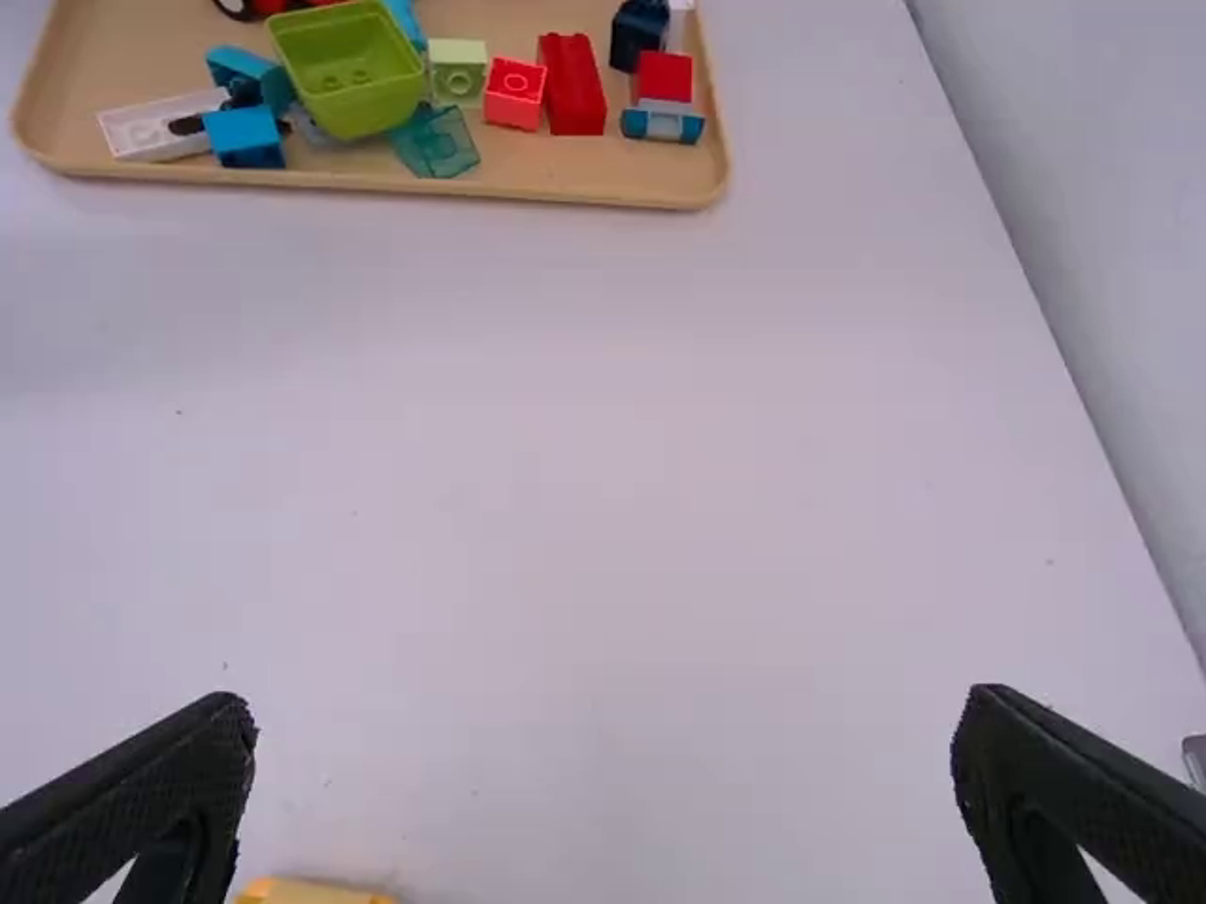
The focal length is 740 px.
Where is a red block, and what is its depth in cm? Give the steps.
Position in the image: (575, 102)
Opposite edges: (547, 89), (599, 80)
Span in the image = sqrt((599 - 547)**2 + (89 - 80)**2) = 53 px
Physical span ~ 3.1 cm
Distance = focal length * physical span / span in the image = 740 * 3.1 / 53 = 43.3 cm
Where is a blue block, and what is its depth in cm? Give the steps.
Position in the image: (245, 136)
Opposite edges: (211, 147), (280, 133)
Span in the image = sqrt((280 - 211)**2 + (147 - 133)**2) = 70 px
Physical span ~ 3.3 cm
Distance = focal length * physical span / span in the image = 740 * 3.3 / 70 = 34.9 cm
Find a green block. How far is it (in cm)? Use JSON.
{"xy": [458, 61], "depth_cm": 40.4}
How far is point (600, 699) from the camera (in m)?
0.30
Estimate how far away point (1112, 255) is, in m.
0.42
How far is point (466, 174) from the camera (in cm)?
41.0
